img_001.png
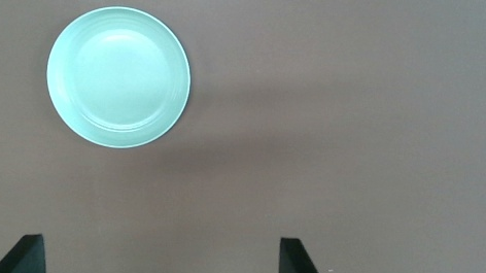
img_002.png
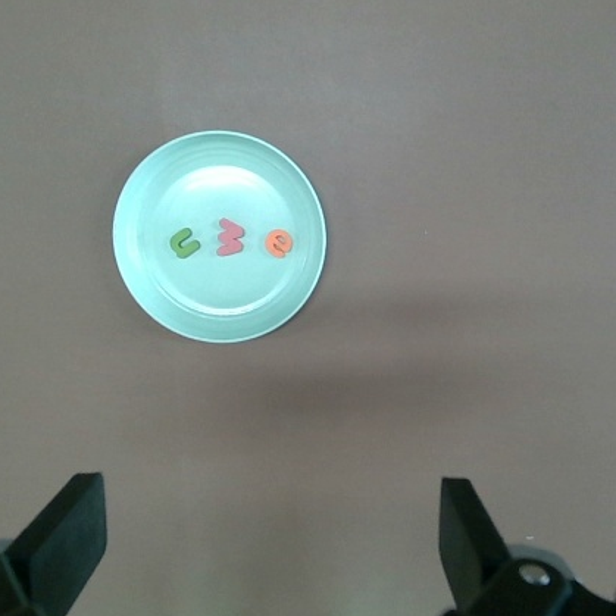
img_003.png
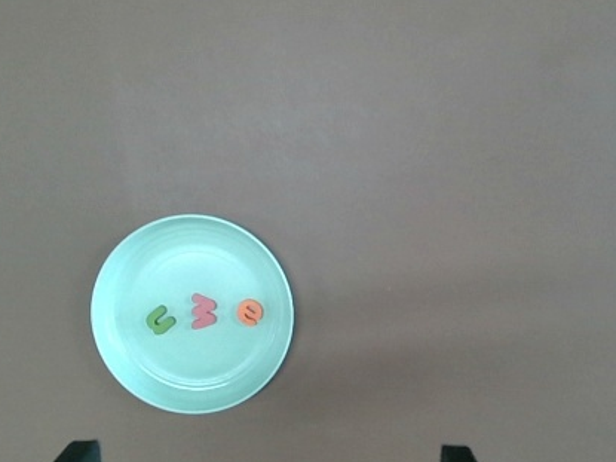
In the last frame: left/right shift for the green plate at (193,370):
Left 10.8 cm
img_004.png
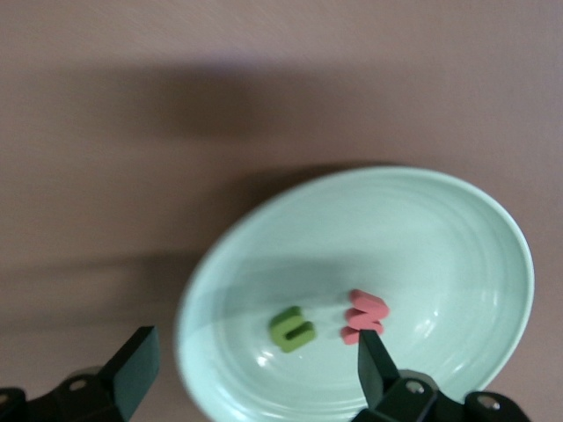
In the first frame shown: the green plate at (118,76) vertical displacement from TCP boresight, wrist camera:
Up 4.6 cm
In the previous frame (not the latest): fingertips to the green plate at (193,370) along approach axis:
41.2 cm
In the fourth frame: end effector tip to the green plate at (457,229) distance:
11.9 cm
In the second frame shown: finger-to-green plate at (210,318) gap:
40.2 cm
